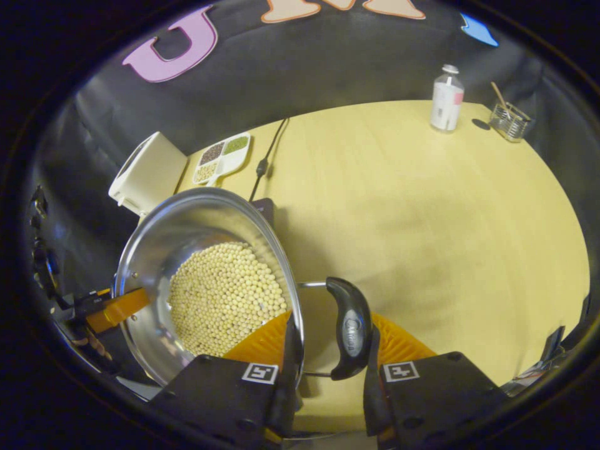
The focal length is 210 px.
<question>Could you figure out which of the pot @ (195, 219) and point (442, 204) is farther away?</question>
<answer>point (442, 204)</answer>
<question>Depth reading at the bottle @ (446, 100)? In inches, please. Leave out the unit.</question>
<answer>9.1</answer>
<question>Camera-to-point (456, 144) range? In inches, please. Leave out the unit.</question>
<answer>11.3</answer>
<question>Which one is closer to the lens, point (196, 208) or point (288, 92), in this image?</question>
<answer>point (196, 208)</answer>
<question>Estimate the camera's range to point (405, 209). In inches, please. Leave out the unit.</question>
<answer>10.6</answer>
